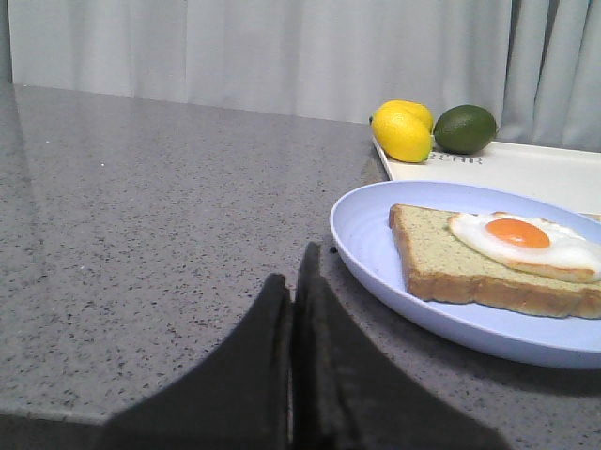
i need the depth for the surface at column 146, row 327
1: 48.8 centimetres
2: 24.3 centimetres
2

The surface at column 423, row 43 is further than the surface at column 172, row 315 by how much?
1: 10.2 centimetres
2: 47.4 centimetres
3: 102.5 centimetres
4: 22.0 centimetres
2

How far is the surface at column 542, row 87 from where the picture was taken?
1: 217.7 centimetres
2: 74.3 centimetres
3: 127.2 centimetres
2

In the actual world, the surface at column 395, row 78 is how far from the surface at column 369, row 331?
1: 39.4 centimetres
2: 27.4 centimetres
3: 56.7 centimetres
3

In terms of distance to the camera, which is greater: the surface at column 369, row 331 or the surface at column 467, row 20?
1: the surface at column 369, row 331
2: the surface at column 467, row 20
2

